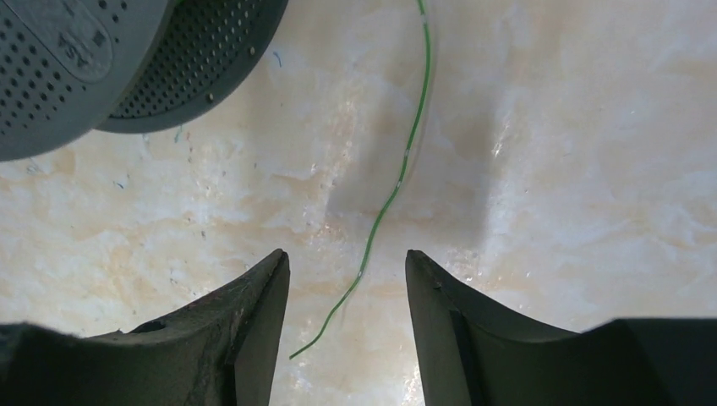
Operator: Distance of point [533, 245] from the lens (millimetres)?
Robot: 161 mm
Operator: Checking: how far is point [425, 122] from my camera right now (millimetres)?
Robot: 153 mm
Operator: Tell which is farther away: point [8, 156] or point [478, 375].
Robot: point [8, 156]
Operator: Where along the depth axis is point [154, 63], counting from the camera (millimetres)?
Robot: 167 mm
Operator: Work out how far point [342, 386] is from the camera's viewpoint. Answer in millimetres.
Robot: 212 mm
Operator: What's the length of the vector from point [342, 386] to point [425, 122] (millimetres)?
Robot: 157 mm
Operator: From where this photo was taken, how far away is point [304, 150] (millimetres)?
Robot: 169 mm
